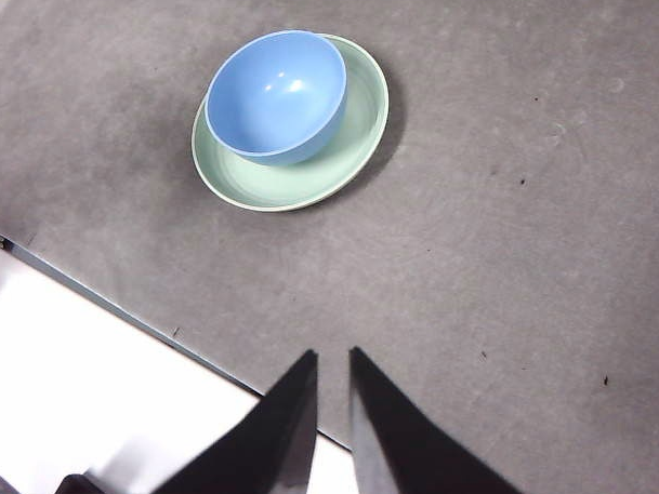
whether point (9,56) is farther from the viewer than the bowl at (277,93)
Yes.
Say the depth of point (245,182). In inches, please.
Approx. 18.8 in.
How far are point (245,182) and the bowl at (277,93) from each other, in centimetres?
Approx. 9.6 cm.
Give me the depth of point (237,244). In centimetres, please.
Approx. 45.8 cm.
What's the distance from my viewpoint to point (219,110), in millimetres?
Approx. 460 mm.
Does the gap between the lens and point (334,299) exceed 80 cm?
No.
